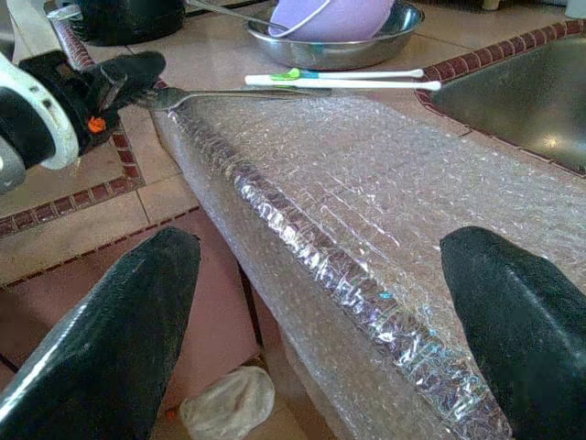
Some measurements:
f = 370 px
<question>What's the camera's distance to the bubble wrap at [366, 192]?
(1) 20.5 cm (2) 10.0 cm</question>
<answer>(1) 20.5 cm</answer>
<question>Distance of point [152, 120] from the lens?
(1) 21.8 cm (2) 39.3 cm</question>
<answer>(2) 39.3 cm</answer>
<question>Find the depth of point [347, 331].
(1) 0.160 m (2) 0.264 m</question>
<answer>(1) 0.160 m</answer>
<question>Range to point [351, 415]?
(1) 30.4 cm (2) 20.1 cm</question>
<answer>(2) 20.1 cm</answer>
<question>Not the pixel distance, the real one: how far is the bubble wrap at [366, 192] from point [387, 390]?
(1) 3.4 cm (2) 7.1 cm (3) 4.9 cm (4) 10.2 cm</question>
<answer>(4) 10.2 cm</answer>
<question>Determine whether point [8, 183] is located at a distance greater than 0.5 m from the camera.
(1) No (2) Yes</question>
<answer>(1) No</answer>
